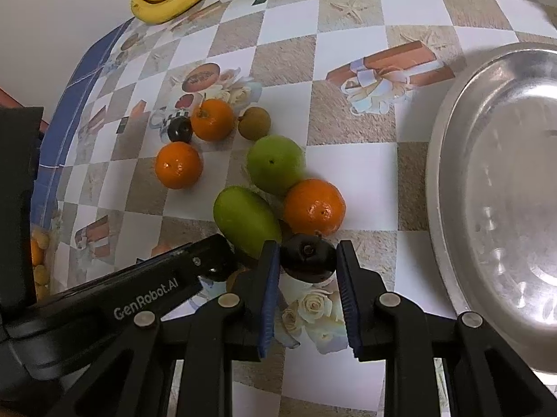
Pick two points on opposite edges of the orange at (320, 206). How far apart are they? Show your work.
Actual span ~ 3.8 cm
Edges: (283, 202), (346, 210)
Span in the image = sqrt((346 - 283)**2 + (210 - 202)**2) = 64 px
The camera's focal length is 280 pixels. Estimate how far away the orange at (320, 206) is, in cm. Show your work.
Depth = focal length * actual span / span in the image = 280 * 3.8 / 64 = 16.6 cm
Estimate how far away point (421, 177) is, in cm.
17.2
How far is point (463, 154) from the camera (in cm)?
16.0
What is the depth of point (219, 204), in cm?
17.4
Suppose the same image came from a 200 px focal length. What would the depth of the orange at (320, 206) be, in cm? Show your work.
Depth = focal length * actual span / span in the image = 200 * 3.8 / 64 = 11.9 cm
